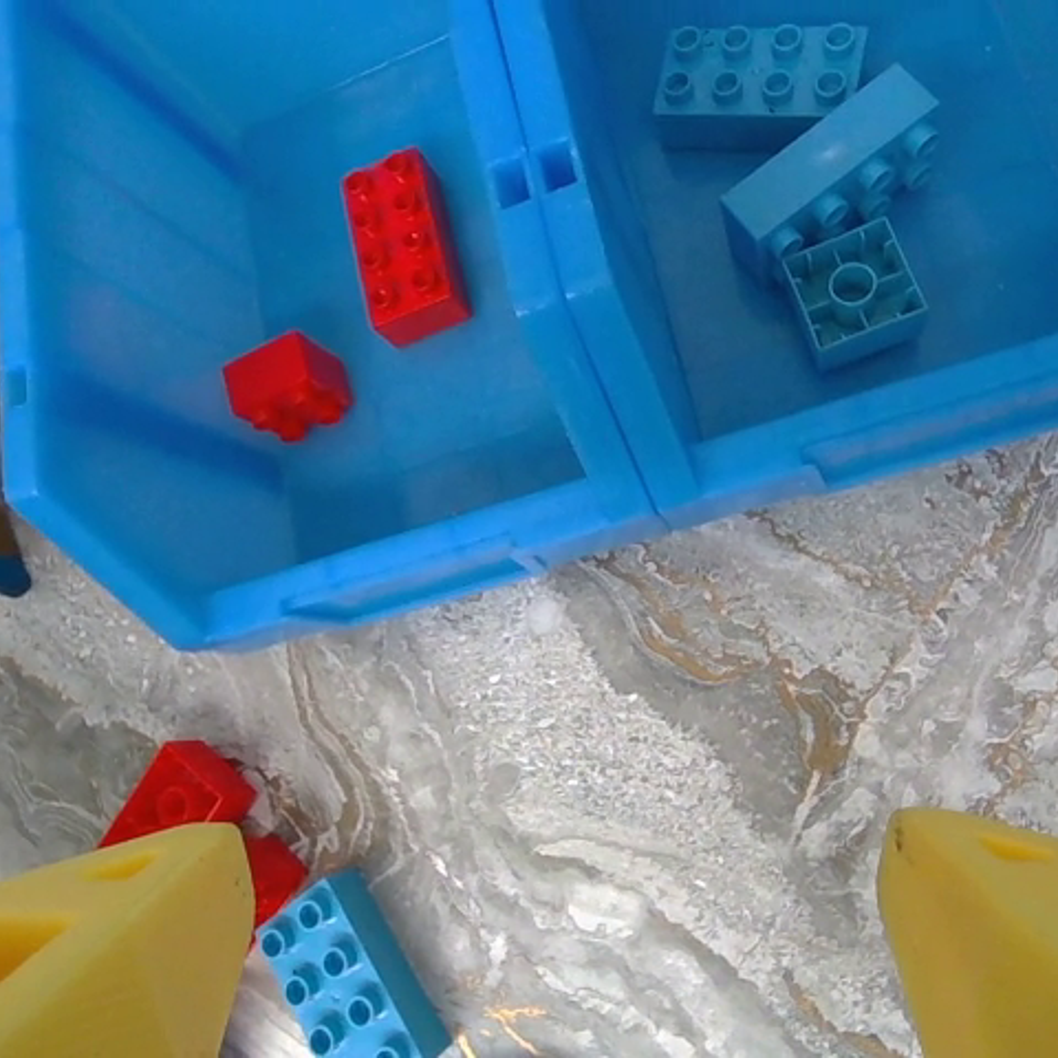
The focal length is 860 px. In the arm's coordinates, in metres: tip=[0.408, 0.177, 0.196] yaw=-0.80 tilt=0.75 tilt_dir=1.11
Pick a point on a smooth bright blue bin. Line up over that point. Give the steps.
Smooth bright blue bin: at (400, 563)
Where the gripper would land: (740, 785)
Gap right in the image ≈ -0.084 m
Gap up in the image ≈ 0.064 m
Image right, in the arm's axes = (cos(yaw), sin(yaw)) = (cos(-0.80), sin(-0.80)) = (0.697, -0.717)
Image up, in the arm's axes = (-sin(yaw), cos(yaw)) = (0.717, 0.697)
Move = gap right × image right + gap up × image up = -0.084 × (0.697, -0.717) + 0.064 × (0.717, 0.697) = (-0.013, 0.105) m
New position = tip + move = (0.408, 0.177) + (-0.013, 0.105) = (0.395, 0.282) m
Length of the move = √((-0.013)² + 0.105²) = 0.106 m
Lined up to begin with (within 0.02 m)? 0.106 ≥ 0.02, so no
